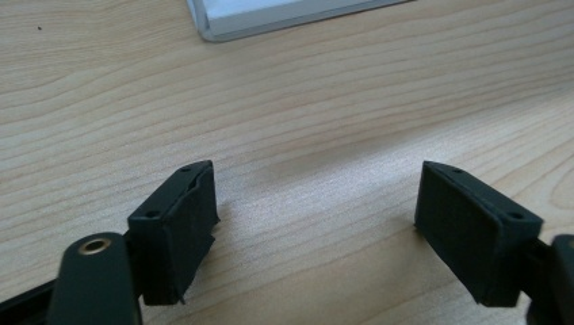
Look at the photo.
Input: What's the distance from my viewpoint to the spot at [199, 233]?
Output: The depth is 0.078 m.
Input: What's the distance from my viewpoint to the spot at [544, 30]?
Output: The depth is 0.162 m.
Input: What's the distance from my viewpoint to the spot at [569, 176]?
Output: The depth is 0.116 m.
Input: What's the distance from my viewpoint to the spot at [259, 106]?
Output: The depth is 0.132 m.
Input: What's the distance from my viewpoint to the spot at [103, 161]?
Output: The depth is 0.116 m.
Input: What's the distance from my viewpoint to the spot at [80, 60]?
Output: The depth is 0.144 m.
